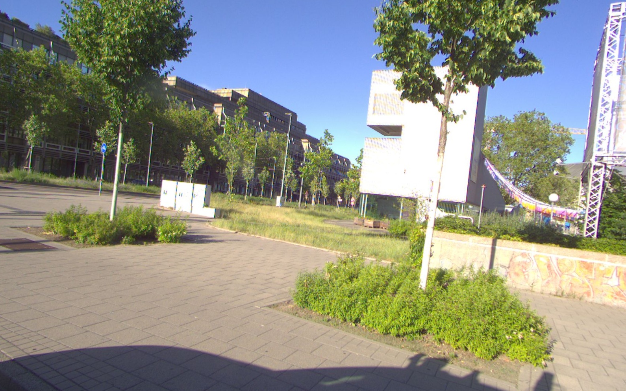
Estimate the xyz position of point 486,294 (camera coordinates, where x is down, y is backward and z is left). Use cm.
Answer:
(113, -451, -205)

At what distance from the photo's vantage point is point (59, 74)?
5490cm

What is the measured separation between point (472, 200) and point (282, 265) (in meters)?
30.1

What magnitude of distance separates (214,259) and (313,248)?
3.59m

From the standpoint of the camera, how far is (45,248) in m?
6.86

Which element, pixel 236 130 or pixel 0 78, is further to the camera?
pixel 0 78

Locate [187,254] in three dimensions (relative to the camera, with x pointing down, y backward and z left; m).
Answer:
(1.11, -7.59, 2.44)

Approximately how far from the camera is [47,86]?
55671 mm

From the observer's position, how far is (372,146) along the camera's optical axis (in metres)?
35.5

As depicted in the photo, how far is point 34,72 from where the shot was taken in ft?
174

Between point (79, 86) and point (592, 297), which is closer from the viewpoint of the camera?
point (592, 297)

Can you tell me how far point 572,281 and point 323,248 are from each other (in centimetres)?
573

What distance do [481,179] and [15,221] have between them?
3583 cm

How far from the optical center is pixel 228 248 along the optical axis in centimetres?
882

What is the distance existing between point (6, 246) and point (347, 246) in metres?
7.21

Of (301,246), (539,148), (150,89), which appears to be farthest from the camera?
(539,148)

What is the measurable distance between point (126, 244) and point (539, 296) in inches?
323

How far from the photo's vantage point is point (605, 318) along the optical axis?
6078 mm

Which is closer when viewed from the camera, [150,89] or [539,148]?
[150,89]

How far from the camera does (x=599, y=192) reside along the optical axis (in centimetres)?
1277

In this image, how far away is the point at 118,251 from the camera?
7209 millimetres

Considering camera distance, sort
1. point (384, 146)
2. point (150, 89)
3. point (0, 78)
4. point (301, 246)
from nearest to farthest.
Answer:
1. point (150, 89)
2. point (301, 246)
3. point (384, 146)
4. point (0, 78)

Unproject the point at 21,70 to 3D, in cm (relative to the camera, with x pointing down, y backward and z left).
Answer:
(-1534, -5115, 3711)
